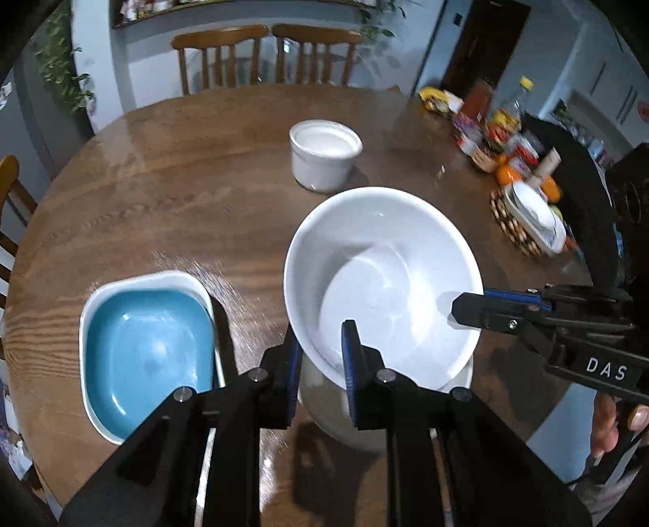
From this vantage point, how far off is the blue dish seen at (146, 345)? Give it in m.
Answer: 0.163 m
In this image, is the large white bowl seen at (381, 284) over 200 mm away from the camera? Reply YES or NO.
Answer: NO
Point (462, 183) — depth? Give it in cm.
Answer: 38.4 cm
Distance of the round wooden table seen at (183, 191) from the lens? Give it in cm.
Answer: 27.3 cm
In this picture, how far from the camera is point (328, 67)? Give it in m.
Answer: 0.974 m
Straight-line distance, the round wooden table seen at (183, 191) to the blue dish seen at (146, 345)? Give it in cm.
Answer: 20.0 cm
